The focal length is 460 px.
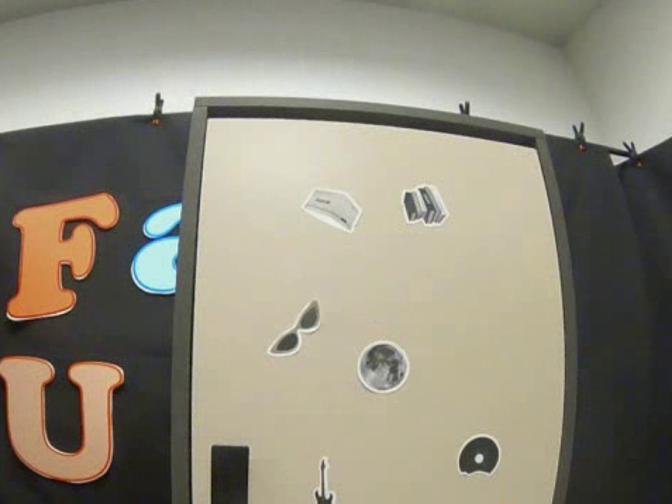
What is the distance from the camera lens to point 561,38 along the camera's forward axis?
1809 millimetres

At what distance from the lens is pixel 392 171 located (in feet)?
1.42

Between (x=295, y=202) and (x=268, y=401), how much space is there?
197mm

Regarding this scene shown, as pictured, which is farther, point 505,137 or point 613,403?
point 613,403

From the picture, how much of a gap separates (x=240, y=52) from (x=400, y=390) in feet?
4.72

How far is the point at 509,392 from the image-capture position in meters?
0.38

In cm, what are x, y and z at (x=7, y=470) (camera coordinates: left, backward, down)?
(66.8, -66.4, 49.3)

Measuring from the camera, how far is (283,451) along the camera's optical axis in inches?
13.02

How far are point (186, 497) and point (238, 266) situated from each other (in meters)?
0.23

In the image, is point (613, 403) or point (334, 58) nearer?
point (613, 403)

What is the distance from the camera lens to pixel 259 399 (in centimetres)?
34.3

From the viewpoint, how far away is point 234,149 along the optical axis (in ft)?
1.36

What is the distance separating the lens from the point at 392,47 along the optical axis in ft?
5.11

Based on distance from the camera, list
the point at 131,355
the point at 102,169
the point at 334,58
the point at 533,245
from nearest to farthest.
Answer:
the point at 533,245
the point at 131,355
the point at 102,169
the point at 334,58

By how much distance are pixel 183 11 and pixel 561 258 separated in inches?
66.26

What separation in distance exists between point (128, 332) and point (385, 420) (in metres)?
0.63

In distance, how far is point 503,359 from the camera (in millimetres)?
389

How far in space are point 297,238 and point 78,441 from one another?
0.69 meters

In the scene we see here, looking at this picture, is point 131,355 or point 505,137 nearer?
point 505,137

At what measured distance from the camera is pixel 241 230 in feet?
1.28

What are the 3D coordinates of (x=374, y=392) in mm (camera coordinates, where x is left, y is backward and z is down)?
(-33, -359, 129)

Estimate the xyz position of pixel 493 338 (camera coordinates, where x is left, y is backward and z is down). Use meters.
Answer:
(-0.144, -0.394, 0.083)

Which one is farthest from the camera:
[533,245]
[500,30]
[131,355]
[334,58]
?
[500,30]
